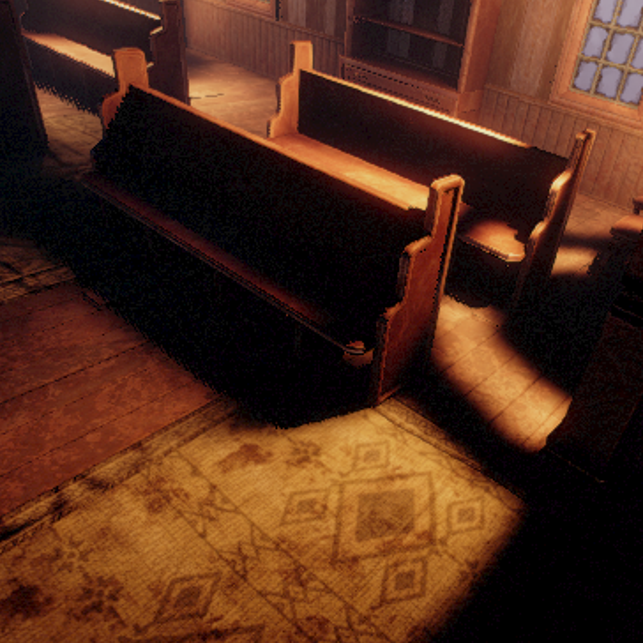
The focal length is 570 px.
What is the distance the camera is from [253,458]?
2.98m

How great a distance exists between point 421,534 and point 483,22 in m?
6.13

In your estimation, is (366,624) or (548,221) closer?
(366,624)

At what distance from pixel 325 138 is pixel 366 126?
567 mm

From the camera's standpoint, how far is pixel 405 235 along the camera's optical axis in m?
3.15

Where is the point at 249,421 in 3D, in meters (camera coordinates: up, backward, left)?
(-0.57, -3.21, 0.37)

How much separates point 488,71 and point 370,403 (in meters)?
5.49

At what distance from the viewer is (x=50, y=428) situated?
3.19 meters

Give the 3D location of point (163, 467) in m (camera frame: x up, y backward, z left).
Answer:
(-0.74, -2.93, 0.76)

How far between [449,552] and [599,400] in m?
1.04

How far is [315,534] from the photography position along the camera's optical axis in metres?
2.60

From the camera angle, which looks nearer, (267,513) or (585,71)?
(267,513)

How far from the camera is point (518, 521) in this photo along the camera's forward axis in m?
2.65

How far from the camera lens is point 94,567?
2.48 metres

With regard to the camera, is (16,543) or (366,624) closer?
(366,624)

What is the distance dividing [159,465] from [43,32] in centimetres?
780

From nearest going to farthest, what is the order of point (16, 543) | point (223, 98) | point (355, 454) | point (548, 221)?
1. point (16, 543)
2. point (355, 454)
3. point (548, 221)
4. point (223, 98)

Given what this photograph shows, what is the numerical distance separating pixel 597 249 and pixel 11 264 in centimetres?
500

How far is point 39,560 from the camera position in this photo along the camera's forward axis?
8.23ft

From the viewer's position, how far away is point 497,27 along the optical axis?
6805 mm

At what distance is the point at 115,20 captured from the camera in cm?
763

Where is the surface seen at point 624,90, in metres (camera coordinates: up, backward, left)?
(5.98, -14.17, -7.95)

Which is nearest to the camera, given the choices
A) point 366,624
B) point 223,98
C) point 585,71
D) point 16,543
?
point 366,624
